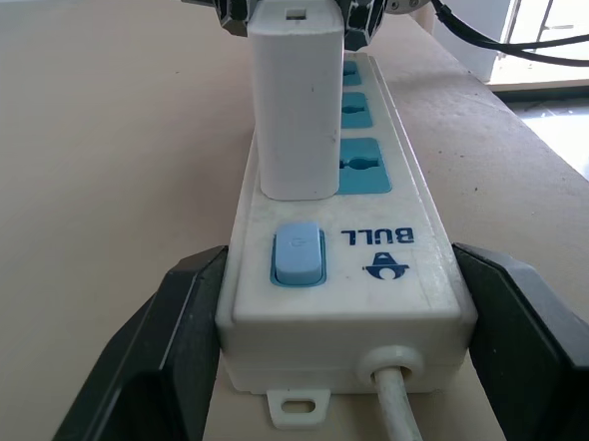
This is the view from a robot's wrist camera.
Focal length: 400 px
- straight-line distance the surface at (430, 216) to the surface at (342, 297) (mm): 38
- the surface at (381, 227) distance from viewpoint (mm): 102
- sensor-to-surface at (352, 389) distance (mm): 97
